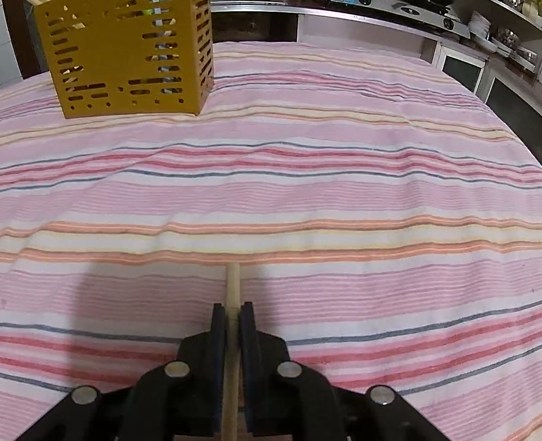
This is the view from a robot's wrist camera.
From where this photo was taken, how far away is the spot at (104,149)? Round it.
=> It's roughly 20 cm from the lens.
Estimate the camera's range to the spot at (136,37). Round it.
=> I'd estimate 20 cm.
depth from camera for the spot at (272,224)
Round it.
=> I'd estimate 16 cm.
How much more distant from the viewpoint is the spot at (385,87) than the spot at (66,351)? Round it.
=> by 21 cm
I need to know which of the spot at (447,136) and the spot at (79,267) is farther from the camera.
=> The spot at (447,136), it's more distant.
Q: distance between the spot at (272,224) and the spot at (385,87)? Round it.
=> About 25 cm, straight-line.
Judging from the image, how far is the spot at (79,267) from the spot at (104,149)? Round it.
=> Around 11 cm, point to point.
